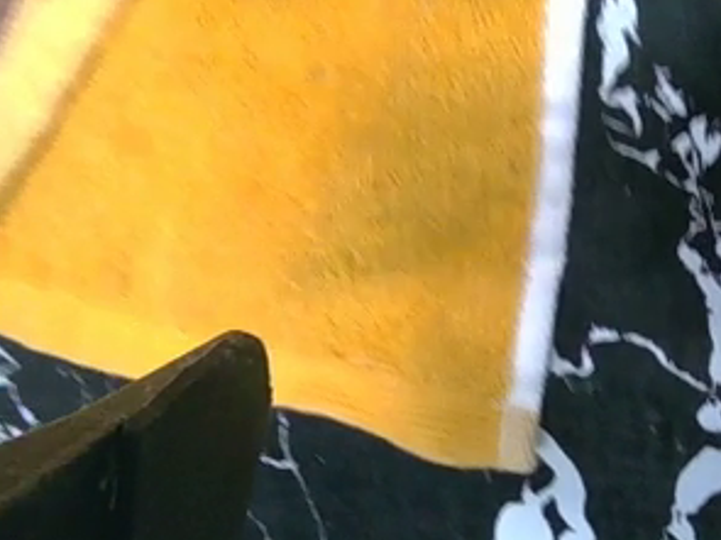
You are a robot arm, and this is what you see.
Determine whether pixel column 343, row 502 is located at a distance greater than 0.4 meters from the camera.
Options: Yes | No
No
Taking 0.3 meters as the threshold, is pixel column 538, row 62 beyond it from the camera?
Options: Yes | No
No
When you look at this picture and think about how far things are from the camera, which would you say is nearer, pixel column 546, row 436 or pixel column 274, row 499?
Options: pixel column 546, row 436 | pixel column 274, row 499
pixel column 546, row 436
what depth is pixel column 52, row 472 at
Options: 0.183 meters | 0.098 meters | 0.052 meters | 0.345 meters
0.098 meters
I'd like the distance from the camera to pixel column 370, row 164.
Options: 0.189 meters | 0.091 meters | 0.394 meters | 0.819 meters
0.189 meters
Estimate depth: pixel column 578, row 179.
Options: 0.171 meters | 0.094 meters | 0.028 meters | 0.052 meters
0.171 meters
If you measured straight from pixel column 343, row 502 to pixel column 538, row 62 with a ruler, what would you get?
Options: 0.112 meters | 0.174 meters
0.112 meters
